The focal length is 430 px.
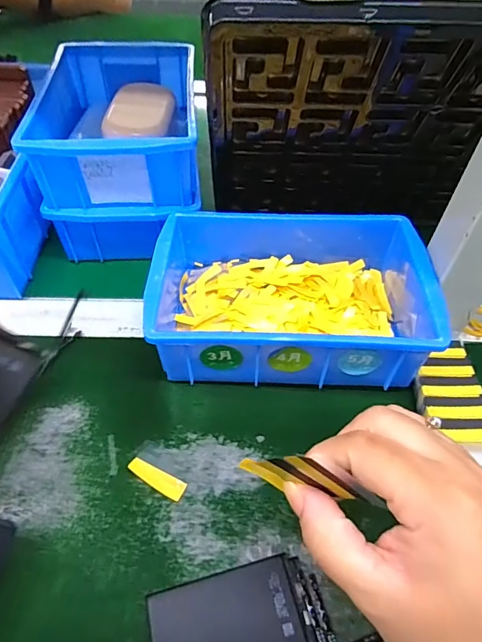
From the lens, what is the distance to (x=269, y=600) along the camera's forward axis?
0.760 ft

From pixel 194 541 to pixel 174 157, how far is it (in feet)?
0.875

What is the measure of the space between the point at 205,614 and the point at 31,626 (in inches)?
3.62

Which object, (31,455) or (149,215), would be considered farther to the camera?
(149,215)

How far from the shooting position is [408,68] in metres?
0.257

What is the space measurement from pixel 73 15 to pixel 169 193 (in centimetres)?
70.1

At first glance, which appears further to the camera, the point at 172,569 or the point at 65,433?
the point at 65,433

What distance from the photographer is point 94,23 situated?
2.739 feet

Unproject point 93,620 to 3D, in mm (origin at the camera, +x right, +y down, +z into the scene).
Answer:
(-79, 161, 233)

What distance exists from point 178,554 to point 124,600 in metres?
0.036

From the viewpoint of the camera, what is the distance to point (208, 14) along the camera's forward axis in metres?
0.221

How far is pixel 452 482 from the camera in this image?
155mm

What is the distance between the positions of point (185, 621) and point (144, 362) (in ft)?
0.563

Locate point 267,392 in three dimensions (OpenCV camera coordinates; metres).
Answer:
(0.019, 0.052, 0.317)

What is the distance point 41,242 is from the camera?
1.354 feet

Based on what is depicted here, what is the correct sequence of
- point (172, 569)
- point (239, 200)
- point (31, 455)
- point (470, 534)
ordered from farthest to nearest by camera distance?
point (239, 200) > point (31, 455) > point (172, 569) > point (470, 534)

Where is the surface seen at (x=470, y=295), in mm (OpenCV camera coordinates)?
(168, -19, 318)

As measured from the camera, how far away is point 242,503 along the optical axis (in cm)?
27.2

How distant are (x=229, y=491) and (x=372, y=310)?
17.4 centimetres

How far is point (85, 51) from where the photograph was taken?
16.78 inches

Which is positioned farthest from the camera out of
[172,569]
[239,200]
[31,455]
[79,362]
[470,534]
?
[239,200]

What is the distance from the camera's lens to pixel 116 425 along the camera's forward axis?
30.3 cm

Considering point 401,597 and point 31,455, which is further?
point 31,455
